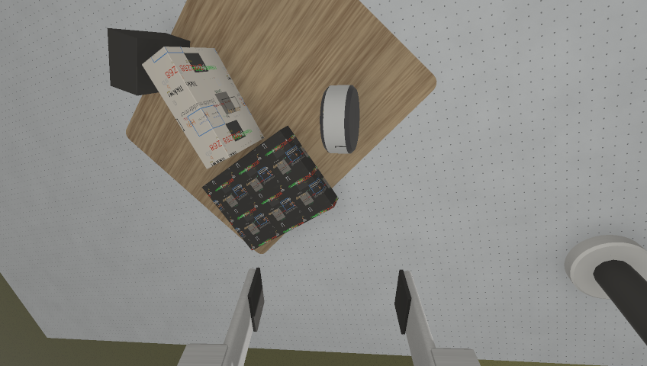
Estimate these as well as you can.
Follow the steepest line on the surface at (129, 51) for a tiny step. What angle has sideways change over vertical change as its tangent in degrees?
Around 90 degrees
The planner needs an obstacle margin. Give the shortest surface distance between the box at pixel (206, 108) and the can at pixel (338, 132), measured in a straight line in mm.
Around 115 mm
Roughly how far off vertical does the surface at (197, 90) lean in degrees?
Around 0 degrees
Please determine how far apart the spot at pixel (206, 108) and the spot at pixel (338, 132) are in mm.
Around 168 mm
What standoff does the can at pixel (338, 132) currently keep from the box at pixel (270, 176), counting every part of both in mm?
Around 50 mm
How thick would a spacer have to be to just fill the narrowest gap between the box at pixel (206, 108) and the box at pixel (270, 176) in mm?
Around 6 mm
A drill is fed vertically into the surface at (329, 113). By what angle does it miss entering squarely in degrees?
Around 21 degrees
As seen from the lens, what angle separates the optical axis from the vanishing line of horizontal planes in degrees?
Around 63 degrees
